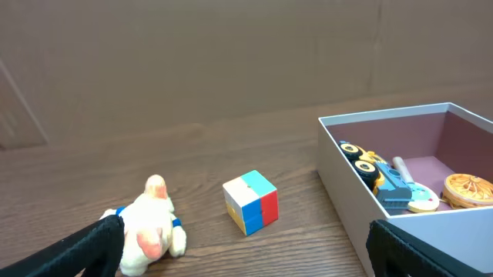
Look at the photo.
Operator: Where does the duck seen at x=150, y=226 sit, left or right, with respect to the gripper? Reply in plain English.
Robot: Pretty sure it's left.
Operator: What is the depth value of the duck seen at x=150, y=226? I need it in m. Reply in plain English.
Robot: Around 0.238 m.
Operator: How far is the cube seen at x=252, y=201 beyond where the jaws currently end, along the gripper axis? I need it in m. Reply in plain English.
Robot: 0.149 m ahead.
Operator: If the end effector travels 0.07 m straight along where it's pointed, does it stop short of the container seen at x=347, y=181?
Robot: Yes.
Operator: Which direction, left or right, aligns the end effector with the container seen at x=347, y=181? Reply in plain English.
Robot: My answer: right.
